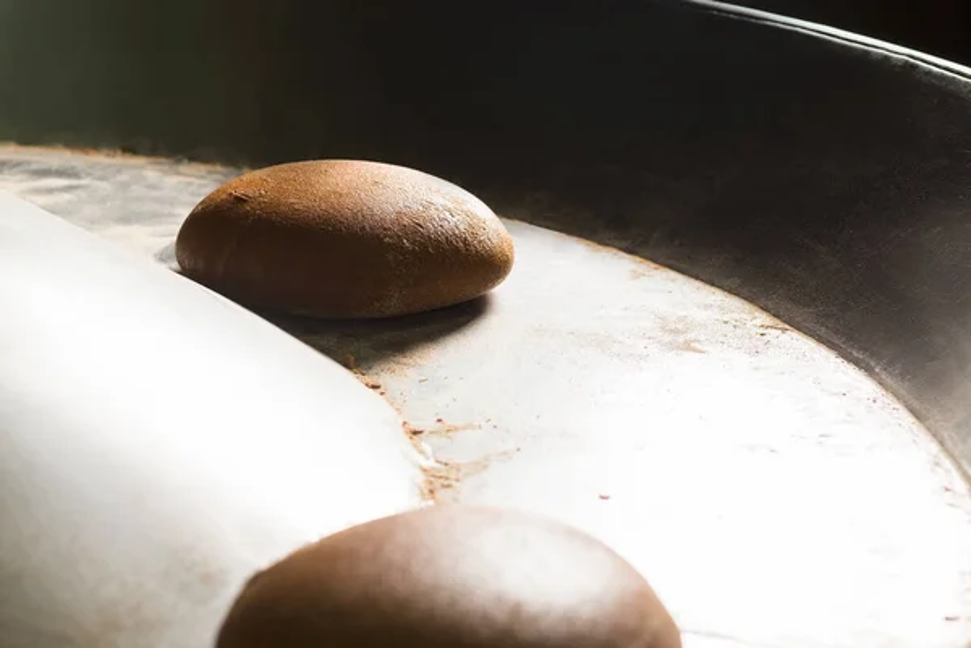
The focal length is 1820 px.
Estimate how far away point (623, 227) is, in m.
1.510
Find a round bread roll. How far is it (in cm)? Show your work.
Pixel: (343, 242)
Opposite edges: (178, 235), (512, 245)
Apparent size = √((512 − 178)² + (245 − 235)²) = 334 px
Physical size ≈ 24.0 cm
Distance from the camera = focal length × physical size ÷ apparent size = 1820 × 24.0 ÷ 334 = 130.8 cm
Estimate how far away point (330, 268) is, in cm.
128.8
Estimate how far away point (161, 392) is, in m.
0.966
